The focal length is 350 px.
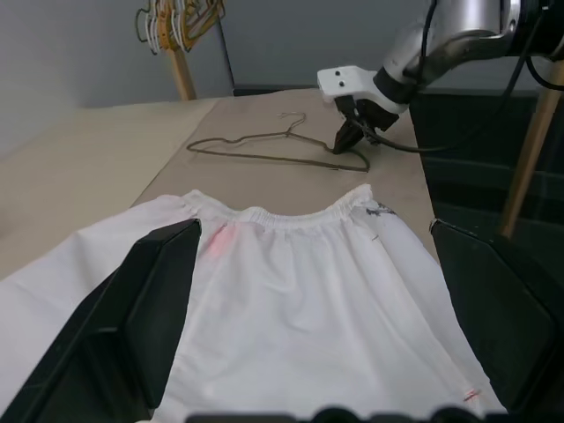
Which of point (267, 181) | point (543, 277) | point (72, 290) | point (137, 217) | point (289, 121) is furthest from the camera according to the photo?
point (289, 121)

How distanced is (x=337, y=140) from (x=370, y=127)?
5.5cm

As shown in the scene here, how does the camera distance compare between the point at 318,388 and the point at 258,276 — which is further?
the point at 258,276

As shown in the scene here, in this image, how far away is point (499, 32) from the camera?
310mm

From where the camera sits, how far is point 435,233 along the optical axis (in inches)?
4.04

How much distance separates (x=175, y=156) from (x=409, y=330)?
43.7cm

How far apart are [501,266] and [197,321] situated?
0.248 meters

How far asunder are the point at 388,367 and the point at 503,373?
0.181 metres

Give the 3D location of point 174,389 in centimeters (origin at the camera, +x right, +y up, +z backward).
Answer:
(-7.5, -12.3, -23.7)

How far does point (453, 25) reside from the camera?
31.8 cm

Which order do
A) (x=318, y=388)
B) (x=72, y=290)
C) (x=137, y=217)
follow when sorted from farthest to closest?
(x=137, y=217), (x=72, y=290), (x=318, y=388)

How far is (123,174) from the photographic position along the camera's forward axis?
1.730 ft

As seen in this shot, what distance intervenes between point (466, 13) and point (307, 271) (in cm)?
27.9

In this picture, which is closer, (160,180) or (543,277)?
(543,277)

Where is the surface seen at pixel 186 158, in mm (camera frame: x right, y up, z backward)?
(-149, 85, -540)

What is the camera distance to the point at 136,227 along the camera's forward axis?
36.4cm

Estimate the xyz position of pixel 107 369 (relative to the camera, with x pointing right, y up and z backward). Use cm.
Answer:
(-3.1, -2.8, -6.1)

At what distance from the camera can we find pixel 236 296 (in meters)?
0.296

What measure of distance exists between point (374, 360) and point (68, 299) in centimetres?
24.9

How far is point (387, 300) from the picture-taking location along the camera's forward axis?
0.883ft

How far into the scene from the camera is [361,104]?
1.371ft

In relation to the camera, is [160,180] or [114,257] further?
[160,180]

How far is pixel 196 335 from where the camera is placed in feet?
0.886
